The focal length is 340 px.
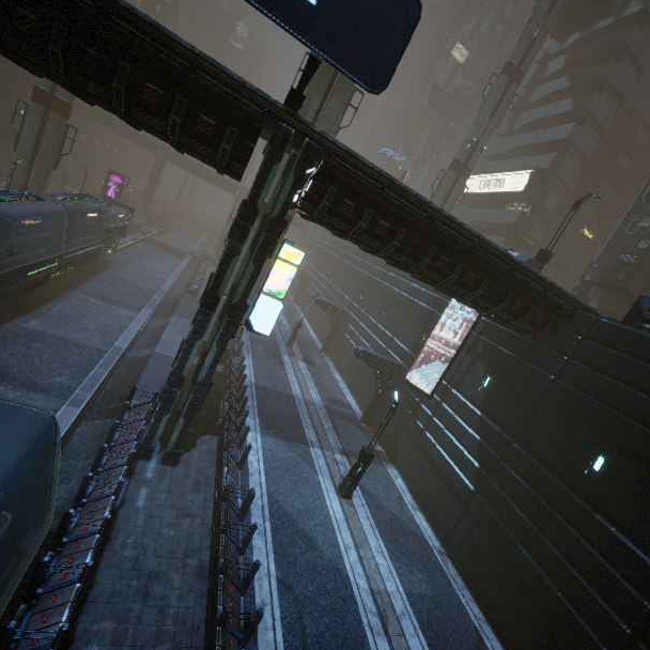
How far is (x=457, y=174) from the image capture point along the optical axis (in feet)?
106

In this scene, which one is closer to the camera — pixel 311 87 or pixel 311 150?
pixel 311 150

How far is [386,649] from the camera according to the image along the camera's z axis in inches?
400

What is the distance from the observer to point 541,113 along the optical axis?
37120mm

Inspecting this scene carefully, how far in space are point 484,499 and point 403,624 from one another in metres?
6.06

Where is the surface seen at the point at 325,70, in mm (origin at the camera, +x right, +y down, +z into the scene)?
(24, -13249, 17677)

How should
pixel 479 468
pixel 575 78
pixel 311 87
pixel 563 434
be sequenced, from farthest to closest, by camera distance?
1. pixel 575 78
2. pixel 311 87
3. pixel 479 468
4. pixel 563 434

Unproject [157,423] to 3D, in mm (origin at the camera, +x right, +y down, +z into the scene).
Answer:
(-5791, 3416, 11876)

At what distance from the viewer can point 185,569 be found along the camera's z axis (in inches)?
376

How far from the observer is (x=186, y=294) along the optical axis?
102 feet

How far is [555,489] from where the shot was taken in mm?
12430

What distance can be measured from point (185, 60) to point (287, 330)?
92.1 ft

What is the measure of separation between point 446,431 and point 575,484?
6.25 meters

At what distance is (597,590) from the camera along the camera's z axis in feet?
34.8

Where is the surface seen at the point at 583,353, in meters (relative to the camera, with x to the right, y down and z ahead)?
(10.03, 1.09, 13.28)

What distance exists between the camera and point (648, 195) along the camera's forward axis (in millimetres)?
23966

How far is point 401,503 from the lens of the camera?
17284 mm

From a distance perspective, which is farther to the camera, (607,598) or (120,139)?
(120,139)

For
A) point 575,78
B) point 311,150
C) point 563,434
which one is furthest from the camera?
point 575,78

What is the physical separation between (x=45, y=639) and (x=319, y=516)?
29.4 feet

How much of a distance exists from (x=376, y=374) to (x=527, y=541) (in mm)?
11807

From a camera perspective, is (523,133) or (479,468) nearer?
(479,468)

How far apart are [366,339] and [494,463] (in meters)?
15.2
